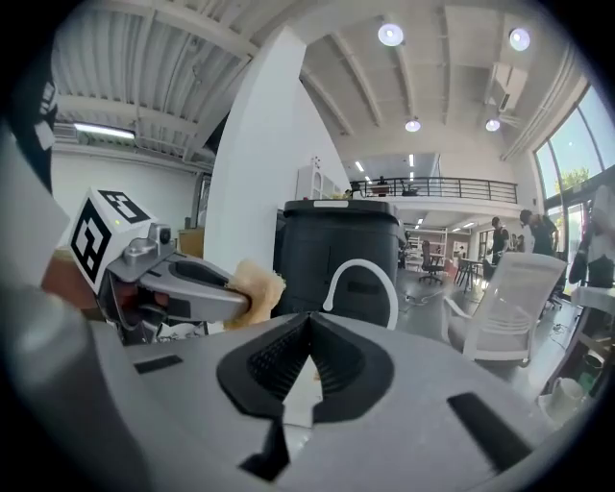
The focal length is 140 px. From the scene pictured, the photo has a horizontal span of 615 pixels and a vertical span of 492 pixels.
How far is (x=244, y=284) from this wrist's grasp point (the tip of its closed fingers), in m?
0.068

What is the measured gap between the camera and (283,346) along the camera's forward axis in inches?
2.75

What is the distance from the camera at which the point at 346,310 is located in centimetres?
54.4

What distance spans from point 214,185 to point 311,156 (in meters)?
2.123

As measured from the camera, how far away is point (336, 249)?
564 mm

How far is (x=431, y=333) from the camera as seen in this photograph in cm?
129.3

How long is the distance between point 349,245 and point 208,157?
340.2 cm

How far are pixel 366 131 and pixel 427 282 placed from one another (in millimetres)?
6001

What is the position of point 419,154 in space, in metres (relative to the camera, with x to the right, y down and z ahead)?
(4.178, -3.343, 4.313)

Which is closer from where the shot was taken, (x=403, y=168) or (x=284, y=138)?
(x=284, y=138)

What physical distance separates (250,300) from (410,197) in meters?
6.180

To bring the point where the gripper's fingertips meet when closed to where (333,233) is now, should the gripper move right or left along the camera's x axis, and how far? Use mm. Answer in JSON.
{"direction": "right", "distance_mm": 98}

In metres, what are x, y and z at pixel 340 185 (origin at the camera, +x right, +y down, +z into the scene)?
(0.650, -1.206, 3.030)

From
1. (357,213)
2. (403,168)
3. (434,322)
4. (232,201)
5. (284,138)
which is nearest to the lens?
(232,201)

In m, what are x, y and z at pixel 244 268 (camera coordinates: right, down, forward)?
(-0.070, 0.029, 0.143)

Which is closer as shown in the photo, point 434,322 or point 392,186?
point 434,322

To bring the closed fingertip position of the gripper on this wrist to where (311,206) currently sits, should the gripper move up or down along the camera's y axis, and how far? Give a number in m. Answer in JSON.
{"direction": "up", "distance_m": 0.186}

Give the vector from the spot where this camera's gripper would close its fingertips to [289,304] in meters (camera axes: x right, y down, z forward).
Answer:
(-0.094, 0.249, 0.546)

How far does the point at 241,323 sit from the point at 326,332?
0.312 feet

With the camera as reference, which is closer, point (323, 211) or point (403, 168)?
point (323, 211)

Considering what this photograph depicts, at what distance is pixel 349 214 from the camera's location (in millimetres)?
545

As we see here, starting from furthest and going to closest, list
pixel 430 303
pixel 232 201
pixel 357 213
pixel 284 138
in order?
pixel 430 303 → pixel 284 138 → pixel 357 213 → pixel 232 201

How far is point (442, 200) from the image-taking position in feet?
13.596

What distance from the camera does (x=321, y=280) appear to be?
0.585 m

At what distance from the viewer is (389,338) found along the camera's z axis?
0.061 m

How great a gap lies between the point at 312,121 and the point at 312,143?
20.28 inches

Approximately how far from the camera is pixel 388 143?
465.5 cm
